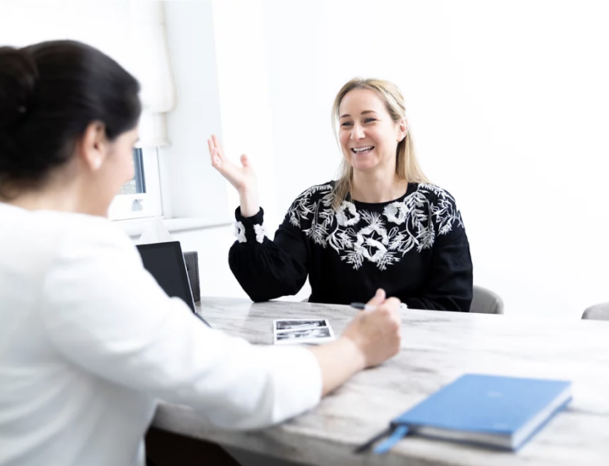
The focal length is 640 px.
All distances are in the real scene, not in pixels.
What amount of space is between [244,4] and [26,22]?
3.48 feet

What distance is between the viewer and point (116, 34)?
8.77ft

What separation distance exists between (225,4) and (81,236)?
2343 mm

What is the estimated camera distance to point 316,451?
931mm

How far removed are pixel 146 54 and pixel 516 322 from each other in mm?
2089

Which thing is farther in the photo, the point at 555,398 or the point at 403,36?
the point at 403,36

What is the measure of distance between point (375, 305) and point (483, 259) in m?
1.85

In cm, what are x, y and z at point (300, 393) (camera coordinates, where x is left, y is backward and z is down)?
(1, -99, 25)

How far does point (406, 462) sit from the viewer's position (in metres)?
0.85

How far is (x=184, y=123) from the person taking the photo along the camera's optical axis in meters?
3.04

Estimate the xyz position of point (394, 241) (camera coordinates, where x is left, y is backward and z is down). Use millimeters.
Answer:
(-293, -2082, 26)

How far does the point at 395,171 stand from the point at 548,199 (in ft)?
3.06

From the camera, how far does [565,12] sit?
274 cm

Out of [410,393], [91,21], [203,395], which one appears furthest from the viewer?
[91,21]

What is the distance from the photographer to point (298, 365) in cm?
100

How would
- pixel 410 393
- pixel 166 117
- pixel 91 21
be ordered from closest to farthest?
1. pixel 410 393
2. pixel 91 21
3. pixel 166 117

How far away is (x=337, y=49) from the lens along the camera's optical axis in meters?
3.35

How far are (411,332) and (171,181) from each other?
1.93 meters

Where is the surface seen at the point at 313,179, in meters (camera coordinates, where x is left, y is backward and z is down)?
(-0.05, -3.44, -0.29)

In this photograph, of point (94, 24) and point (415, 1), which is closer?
point (94, 24)

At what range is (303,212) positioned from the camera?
2.21 m

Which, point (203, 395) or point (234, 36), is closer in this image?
point (203, 395)

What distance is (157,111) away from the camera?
9.78 ft
